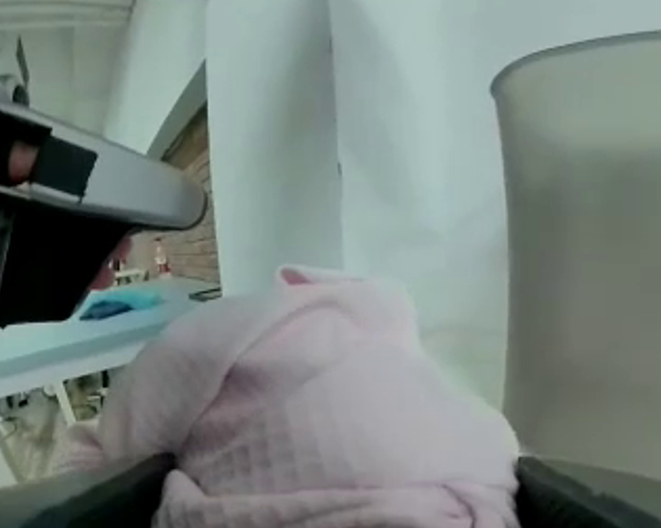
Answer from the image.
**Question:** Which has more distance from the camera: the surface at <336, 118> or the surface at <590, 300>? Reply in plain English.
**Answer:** The surface at <336, 118> is the more distant one.

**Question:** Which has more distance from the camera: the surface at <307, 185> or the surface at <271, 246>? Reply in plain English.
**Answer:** The surface at <271, 246> is the more distant one.

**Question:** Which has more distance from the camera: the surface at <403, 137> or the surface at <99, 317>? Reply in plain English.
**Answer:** The surface at <99, 317> is the more distant one.

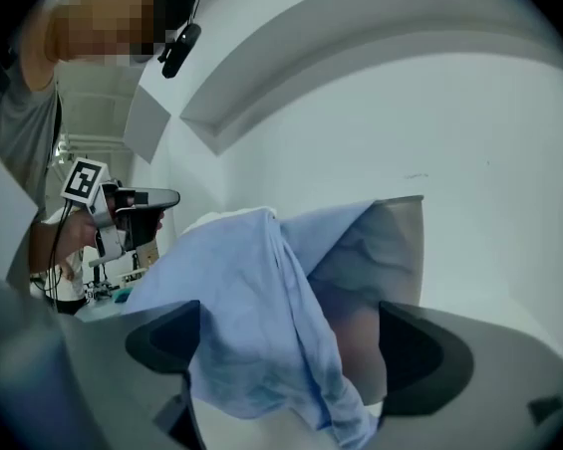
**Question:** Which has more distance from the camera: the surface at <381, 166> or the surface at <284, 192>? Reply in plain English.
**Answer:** The surface at <284, 192> is the more distant one.

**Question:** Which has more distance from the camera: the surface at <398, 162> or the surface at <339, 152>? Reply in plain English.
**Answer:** The surface at <339, 152> is the more distant one.

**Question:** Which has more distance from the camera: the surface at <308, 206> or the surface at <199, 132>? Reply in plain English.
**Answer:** The surface at <199, 132> is the more distant one.

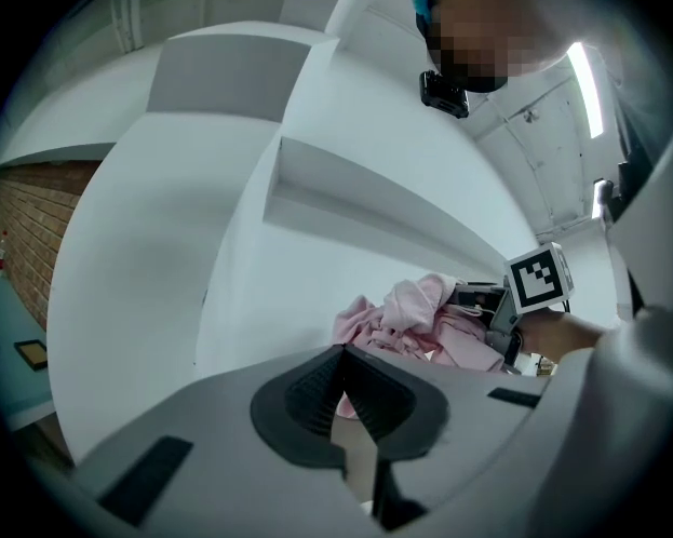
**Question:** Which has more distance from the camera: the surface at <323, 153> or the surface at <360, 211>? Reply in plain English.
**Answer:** The surface at <360, 211> is the more distant one.

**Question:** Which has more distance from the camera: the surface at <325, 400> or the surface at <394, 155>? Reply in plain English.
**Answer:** The surface at <394, 155> is the more distant one.

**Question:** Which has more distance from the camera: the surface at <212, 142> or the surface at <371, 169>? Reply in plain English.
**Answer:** The surface at <371, 169> is the more distant one.

